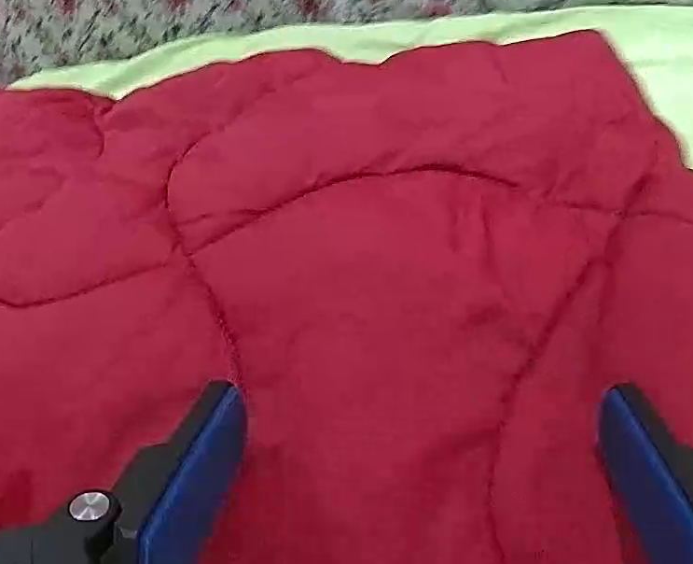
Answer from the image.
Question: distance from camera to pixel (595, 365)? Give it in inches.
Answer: 5.3

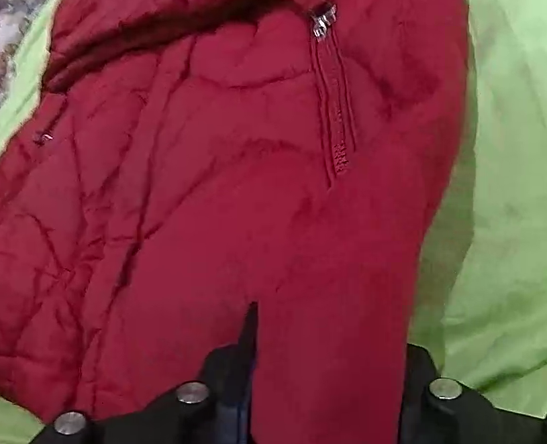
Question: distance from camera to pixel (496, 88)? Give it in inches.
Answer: 6.6

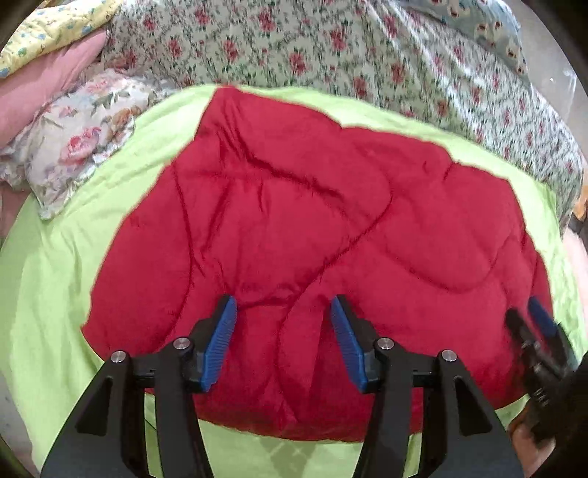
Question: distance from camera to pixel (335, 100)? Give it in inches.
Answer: 15.7

